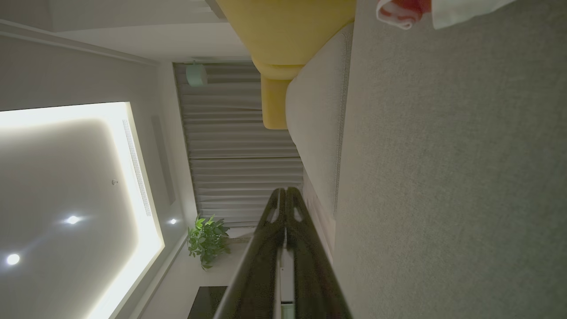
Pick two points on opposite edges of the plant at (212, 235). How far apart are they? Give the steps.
Real size ~ 75.7 cm
Edges: (189, 253), (225, 226)
Apparent size = sqrt((225 - 189)**2 + (253 - 226)**2) = 45 px
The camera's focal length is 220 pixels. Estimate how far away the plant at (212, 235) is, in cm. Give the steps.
Distance = focal length * real size / apparent size = 220 * 75.7 / 45 = 370.1 cm
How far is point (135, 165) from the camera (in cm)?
297.4
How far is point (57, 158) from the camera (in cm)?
197.7
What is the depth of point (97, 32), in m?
1.639
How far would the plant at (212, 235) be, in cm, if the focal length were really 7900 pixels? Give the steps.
Distance = focal length * real size / apparent size = 7900 * 75.7 / 45 = 13289.6 cm
